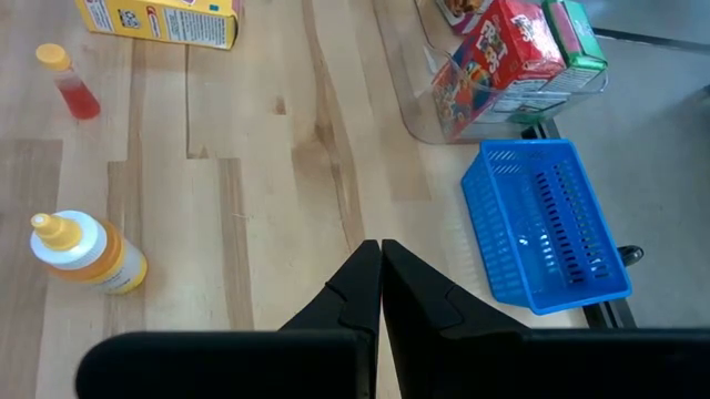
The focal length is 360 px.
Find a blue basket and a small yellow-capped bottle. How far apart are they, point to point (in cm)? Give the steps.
Blue basket: pixel (556, 272), depth ≈ 36.2 cm
Small yellow-capped bottle: pixel (78, 243), depth ≈ 17.3 cm
Difference in the image plane ≈ 34.2 cm
Depth difference = 36.2 - 17.3 = 18.9 cm
Distance = √(difference in the image plane² + depth difference²) = √(34.2² + 18.9²) = 39.1 cm
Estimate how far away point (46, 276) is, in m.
0.243
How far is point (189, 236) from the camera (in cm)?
27.9
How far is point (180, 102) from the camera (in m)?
0.316
